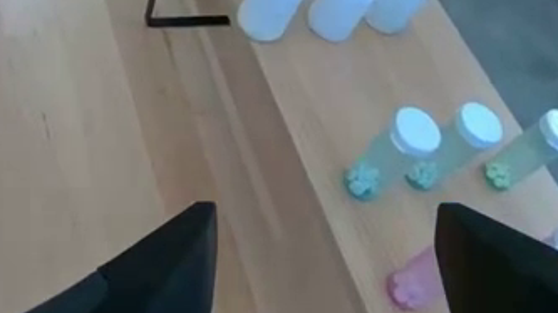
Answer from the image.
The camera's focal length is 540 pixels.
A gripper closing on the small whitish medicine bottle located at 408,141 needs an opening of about 0.023 m.
